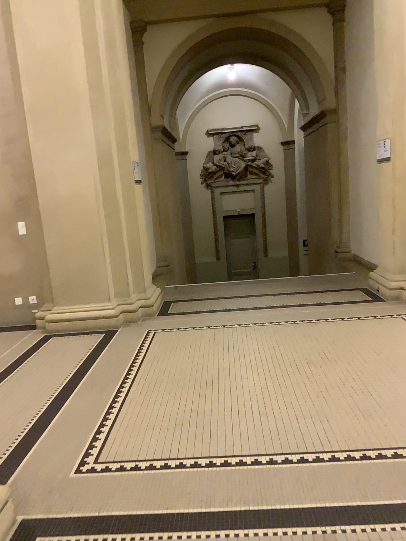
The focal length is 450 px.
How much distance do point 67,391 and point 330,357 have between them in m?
2.09

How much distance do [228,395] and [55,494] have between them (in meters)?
1.32

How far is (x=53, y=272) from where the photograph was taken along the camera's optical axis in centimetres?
494

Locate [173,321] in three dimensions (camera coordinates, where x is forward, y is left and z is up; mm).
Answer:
(4973, 318, -628)

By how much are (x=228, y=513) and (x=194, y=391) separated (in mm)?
1268

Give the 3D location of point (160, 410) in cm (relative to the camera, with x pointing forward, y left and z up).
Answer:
(301, 28, -98)

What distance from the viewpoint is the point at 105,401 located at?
3.19m

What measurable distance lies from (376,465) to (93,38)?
4.75 m

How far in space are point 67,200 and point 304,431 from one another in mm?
3420

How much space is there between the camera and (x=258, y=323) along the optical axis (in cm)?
472

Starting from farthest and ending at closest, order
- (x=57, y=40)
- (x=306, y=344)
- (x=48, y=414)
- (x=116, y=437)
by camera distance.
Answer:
(x=57, y=40) > (x=306, y=344) > (x=48, y=414) > (x=116, y=437)

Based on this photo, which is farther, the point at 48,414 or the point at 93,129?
the point at 93,129

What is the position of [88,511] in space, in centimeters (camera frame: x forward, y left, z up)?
(208, 53, -115)

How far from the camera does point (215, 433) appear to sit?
2.68 meters

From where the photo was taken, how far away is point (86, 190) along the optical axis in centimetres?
481

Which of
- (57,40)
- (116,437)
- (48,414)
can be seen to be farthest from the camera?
(57,40)

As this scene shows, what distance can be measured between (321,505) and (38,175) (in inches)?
163

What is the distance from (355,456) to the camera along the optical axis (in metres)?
2.34

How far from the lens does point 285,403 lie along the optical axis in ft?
9.71

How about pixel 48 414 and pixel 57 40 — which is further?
pixel 57 40

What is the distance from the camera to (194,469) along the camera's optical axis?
2.36m

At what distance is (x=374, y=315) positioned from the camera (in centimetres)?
462

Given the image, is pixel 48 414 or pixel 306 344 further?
pixel 306 344
